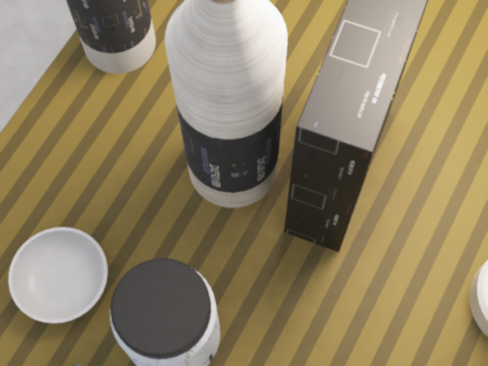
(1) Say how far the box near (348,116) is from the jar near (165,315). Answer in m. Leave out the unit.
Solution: 0.209
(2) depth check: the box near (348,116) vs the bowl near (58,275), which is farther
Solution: bowl
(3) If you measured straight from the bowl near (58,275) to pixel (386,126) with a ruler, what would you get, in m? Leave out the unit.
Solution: 0.354
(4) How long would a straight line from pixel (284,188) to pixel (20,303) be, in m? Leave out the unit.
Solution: 0.269
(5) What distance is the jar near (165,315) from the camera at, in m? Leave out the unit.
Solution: 0.612
